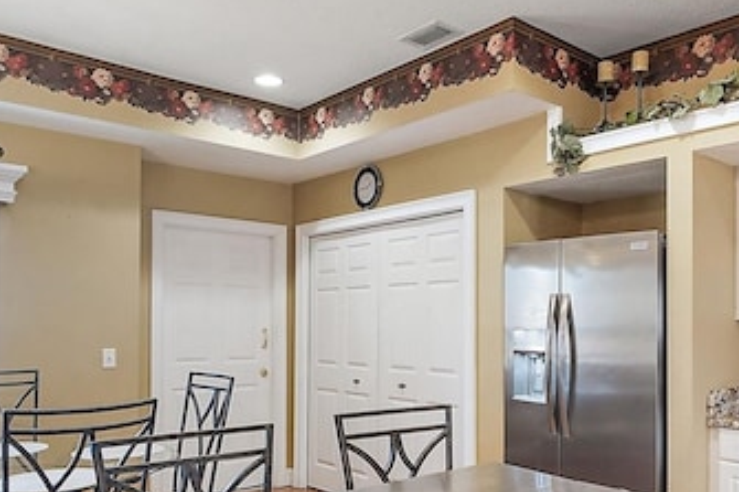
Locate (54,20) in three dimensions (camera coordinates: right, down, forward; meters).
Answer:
(-1.54, -1.08, 3.68)

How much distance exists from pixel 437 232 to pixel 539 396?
1.34m

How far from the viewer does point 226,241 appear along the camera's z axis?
540cm

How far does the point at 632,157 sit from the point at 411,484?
6.97 ft

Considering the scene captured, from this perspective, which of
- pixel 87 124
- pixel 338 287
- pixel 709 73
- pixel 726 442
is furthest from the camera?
pixel 338 287

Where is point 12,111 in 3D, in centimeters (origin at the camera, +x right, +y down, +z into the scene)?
(-193, -70, 402)

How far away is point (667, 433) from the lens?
3.00 metres

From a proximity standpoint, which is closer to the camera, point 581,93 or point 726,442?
point 726,442

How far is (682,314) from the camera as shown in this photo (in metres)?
3.02

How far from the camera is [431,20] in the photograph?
3531mm

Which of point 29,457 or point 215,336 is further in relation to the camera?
point 215,336

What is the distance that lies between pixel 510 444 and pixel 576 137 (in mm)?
1672

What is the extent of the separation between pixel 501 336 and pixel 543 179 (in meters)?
0.90

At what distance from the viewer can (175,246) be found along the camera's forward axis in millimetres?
5121

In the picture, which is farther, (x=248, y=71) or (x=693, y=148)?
(x=248, y=71)

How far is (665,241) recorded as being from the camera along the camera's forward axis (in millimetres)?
3140

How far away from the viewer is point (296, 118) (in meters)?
5.01

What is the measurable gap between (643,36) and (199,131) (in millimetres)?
2702

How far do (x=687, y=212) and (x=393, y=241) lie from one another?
2.12 m

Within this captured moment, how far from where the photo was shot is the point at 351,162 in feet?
16.2

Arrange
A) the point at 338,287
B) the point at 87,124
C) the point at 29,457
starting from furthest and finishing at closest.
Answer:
the point at 338,287 → the point at 87,124 → the point at 29,457

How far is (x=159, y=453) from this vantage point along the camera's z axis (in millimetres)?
3631

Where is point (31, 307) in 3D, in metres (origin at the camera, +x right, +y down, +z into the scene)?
(-1.96, 0.38, 4.15)
